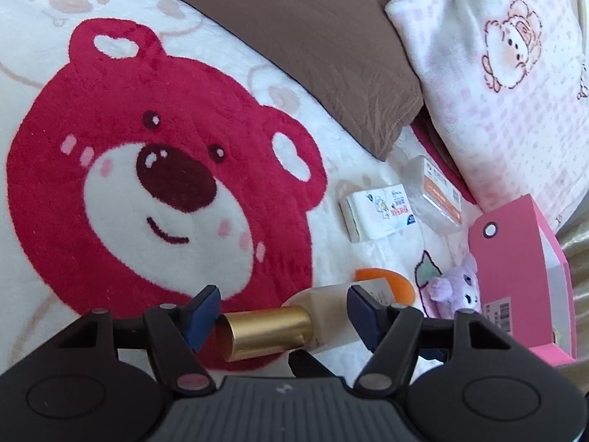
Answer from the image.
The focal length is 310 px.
**Question:** From the bottle, is the tissue pack down or up in the frame?
**Answer:** up

**Question:** what move in the camera's directions, left/right, up/down and forward/back, gets the tissue pack at column 379, row 210 to where the pink box at column 520, row 262 is? Use millimetres.
**Answer:** 210 to the right, 62 down and 33 forward

**Question:** The pink box at column 520, row 262 is the destination. Which way should the bottle be pushed: left or right?
**Answer:** right

**Question:** Tell me whether the pink box at column 520, row 262 has to head closer to the camera or farther from the camera to reach the gold cap at column 267, row 333.
**Answer:** closer

**Question:** Reply with right or left: which side of the gold cap at column 267, row 333 is the tissue pack on in the image?
**Answer:** right

**Question:** Thinking about the bottle, would the tissue pack need to go farther away from the camera or closer to the camera to end up in the same spot?
**Answer:** closer

